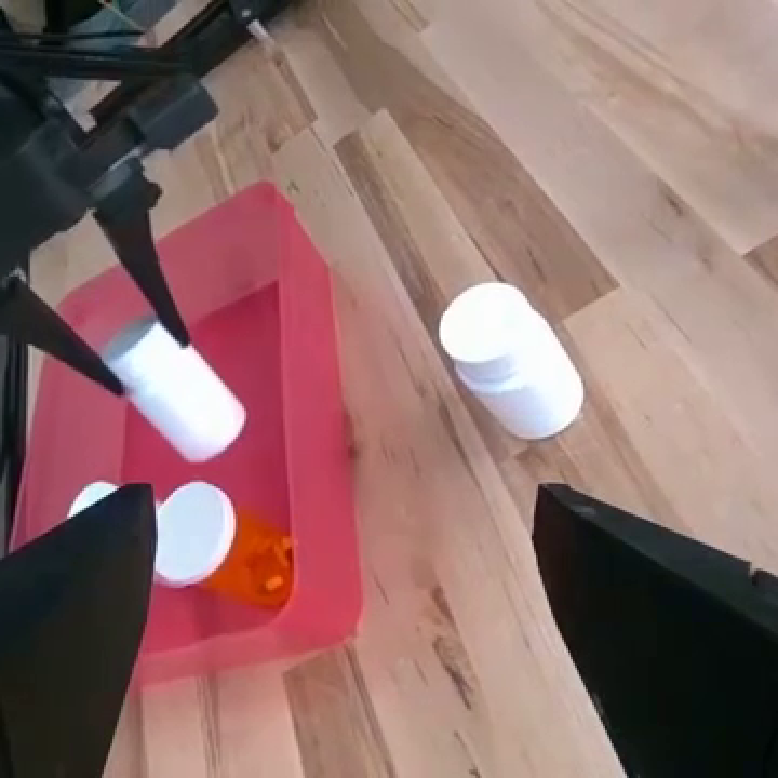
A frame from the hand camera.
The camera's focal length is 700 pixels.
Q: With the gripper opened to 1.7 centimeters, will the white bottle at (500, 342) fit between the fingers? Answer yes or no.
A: no
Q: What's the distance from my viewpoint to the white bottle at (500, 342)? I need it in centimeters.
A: about 26.1 centimeters
